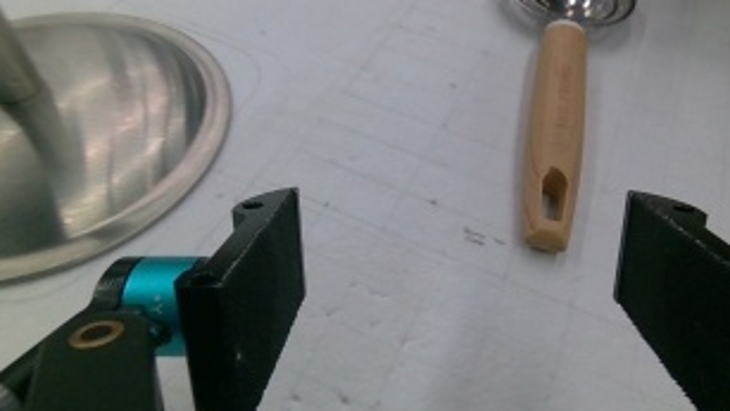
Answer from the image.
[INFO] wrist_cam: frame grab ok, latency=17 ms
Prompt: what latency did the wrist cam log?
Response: The logged latency was 17 ms.

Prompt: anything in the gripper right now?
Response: nothing, jaws are open

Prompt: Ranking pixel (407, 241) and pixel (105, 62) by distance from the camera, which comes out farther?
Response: pixel (105, 62)

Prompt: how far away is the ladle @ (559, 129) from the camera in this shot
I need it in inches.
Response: 8.2 inches

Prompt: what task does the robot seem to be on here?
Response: It looks like it's getting ready to pick up a kitchen utensil, though the exact task isn't clear.

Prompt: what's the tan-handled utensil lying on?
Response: It's lying on a scuffed white surface.

